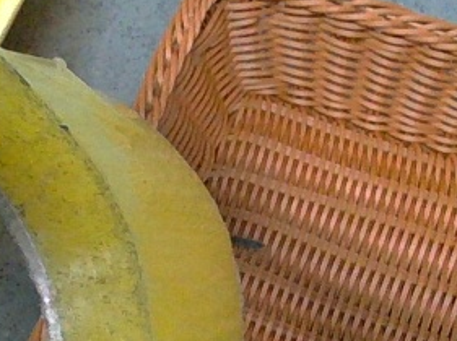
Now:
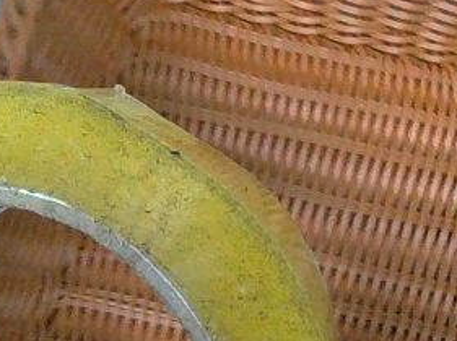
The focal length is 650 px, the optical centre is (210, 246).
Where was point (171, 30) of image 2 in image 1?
[261, 115]
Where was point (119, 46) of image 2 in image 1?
[218, 125]
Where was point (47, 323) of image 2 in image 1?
out of view
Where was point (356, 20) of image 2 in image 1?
[415, 122]
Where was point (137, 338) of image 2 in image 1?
out of view
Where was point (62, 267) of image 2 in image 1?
hidden
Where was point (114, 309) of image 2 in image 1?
out of view
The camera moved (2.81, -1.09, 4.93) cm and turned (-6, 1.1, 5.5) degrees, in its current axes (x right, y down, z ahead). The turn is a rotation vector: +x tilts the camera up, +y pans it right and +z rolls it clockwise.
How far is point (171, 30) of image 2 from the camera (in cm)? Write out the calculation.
Match in image 1: (261, 115)
Lens distortion: small
Corrected for the turn = (261, 115) rotated by (6, -1.1, -5.5) degrees = (233, 39)
Shift in x = 233 - 171 = 62 px
Pixels from centre = 233 - 210 = 23 px
Depth = (focal length · move right - pixels from centre · move ahead) / shift = (650 · 2.81 - 23 · 4.93) / 62 = (1826.5 - 113.39) / 62 = 1713.11 / 62 = 27.6 cm
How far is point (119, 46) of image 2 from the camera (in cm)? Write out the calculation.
Match in image 1: (218, 125)
Lens distortion: small
Corrected for the turn = (218, 125) rotated by (6, -1.1, -5.5) degrees = (190, 53)
Shift in x = 190 - 119 = 71 px
Pixels from centre = 190 - 210 = -20 px
Depth = (focal length · move right - pixels from centre · move ahead) / shift = (650 · 2.81 - (-20) · 4.93) / 71 = (1826.5 - (-98.6)) / 71 = 1925.1 / 71 = 27.1 cm
